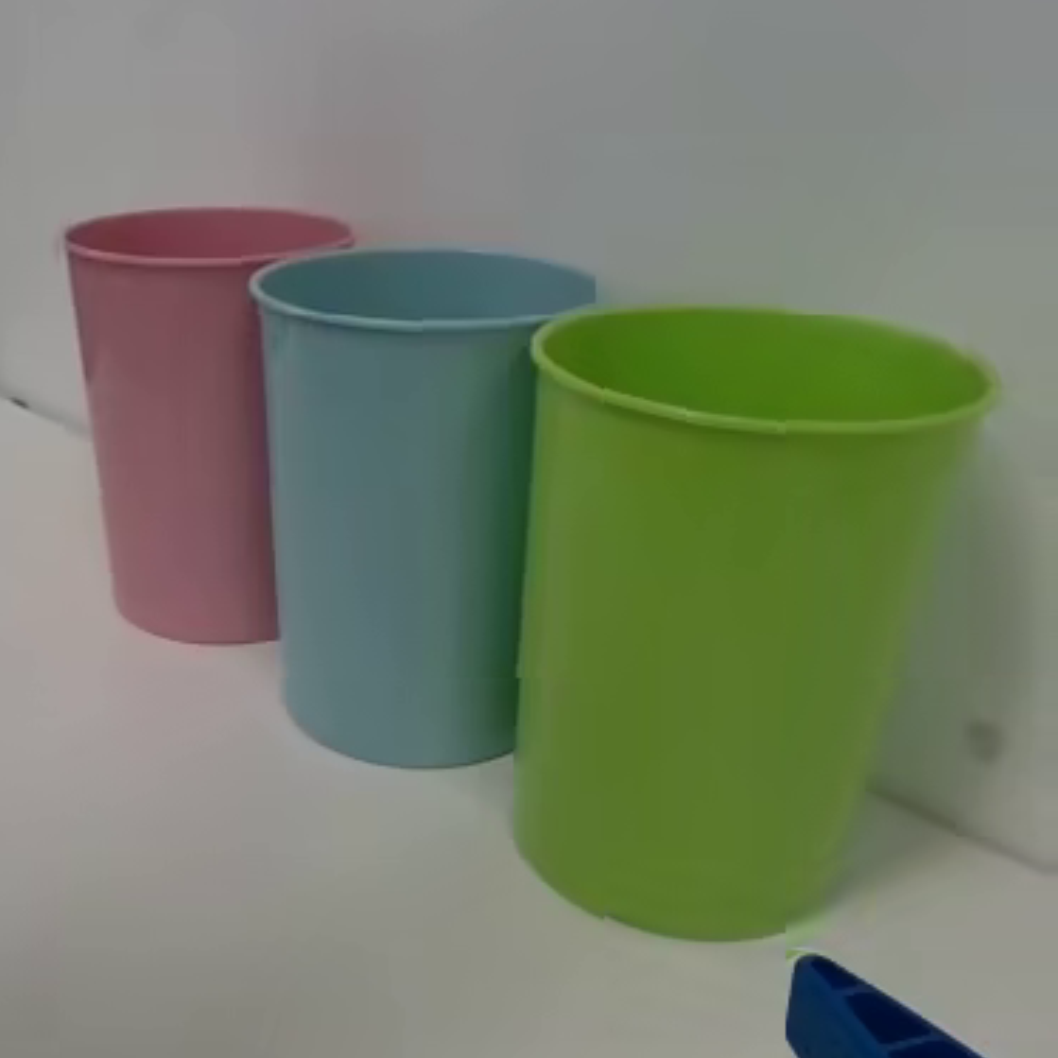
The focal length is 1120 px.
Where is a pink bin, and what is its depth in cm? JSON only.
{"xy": [165, 327], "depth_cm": 56.6}
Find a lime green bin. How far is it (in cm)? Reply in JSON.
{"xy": [724, 574], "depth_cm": 37.6}
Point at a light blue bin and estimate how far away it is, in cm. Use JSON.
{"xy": [398, 424], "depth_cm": 46.4}
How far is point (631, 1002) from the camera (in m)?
0.43
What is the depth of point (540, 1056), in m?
0.41
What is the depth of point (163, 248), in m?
0.68
